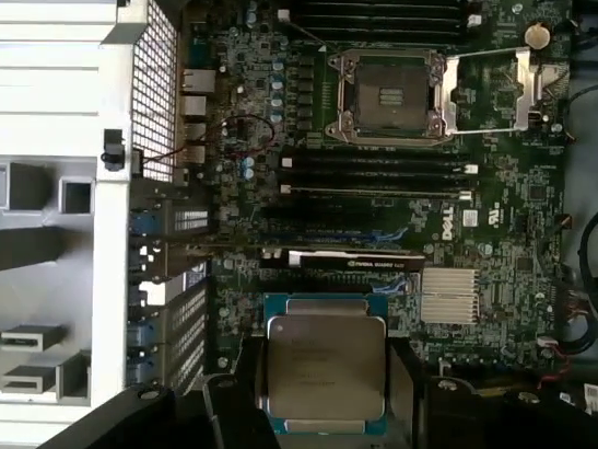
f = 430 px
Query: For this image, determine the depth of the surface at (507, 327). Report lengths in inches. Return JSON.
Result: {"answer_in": 14}
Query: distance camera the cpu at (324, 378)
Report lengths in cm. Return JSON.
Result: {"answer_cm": 16}
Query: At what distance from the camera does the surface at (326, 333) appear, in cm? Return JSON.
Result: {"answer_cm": 16}
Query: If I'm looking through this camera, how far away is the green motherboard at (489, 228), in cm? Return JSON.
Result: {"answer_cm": 35}
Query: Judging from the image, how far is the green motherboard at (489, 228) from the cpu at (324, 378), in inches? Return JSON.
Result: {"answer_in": 10}
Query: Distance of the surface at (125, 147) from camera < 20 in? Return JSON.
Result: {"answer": true}
